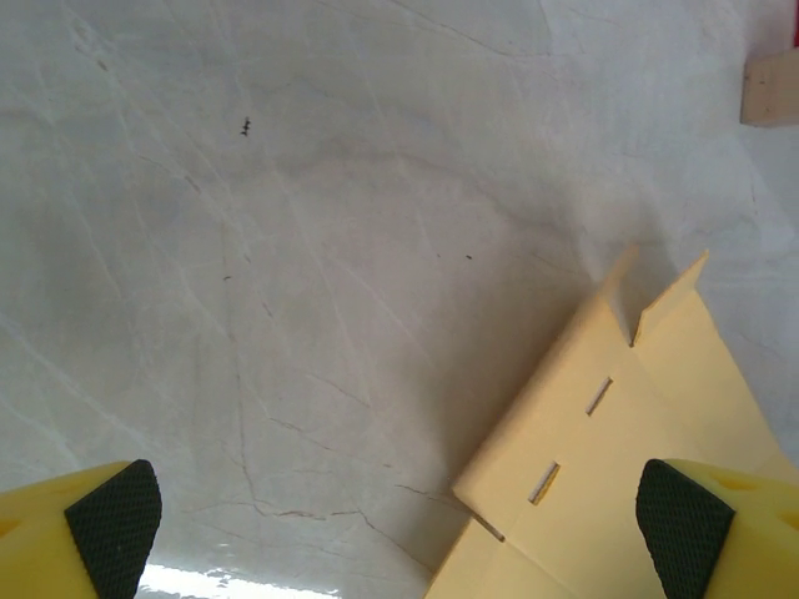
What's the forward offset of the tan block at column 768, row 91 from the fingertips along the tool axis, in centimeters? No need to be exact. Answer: about 18 centimetres
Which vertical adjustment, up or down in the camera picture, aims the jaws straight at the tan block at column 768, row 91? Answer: up
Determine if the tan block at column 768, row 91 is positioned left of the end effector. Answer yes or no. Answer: no
